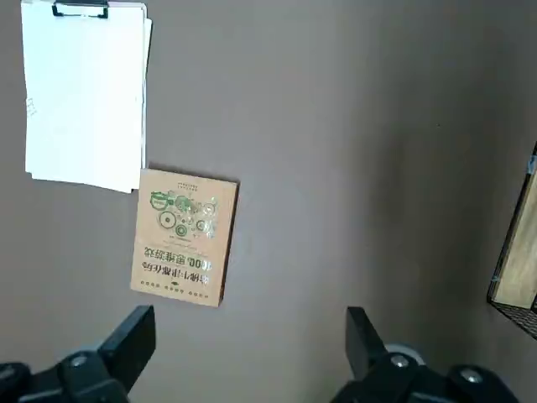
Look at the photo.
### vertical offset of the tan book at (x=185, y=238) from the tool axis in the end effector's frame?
0.060 m down.

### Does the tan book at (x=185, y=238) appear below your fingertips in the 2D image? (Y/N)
N.

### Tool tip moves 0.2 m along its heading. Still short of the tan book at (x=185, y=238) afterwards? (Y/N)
Y.

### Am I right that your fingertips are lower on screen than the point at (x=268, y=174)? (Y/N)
Y.

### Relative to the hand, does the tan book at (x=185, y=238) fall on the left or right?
Left.

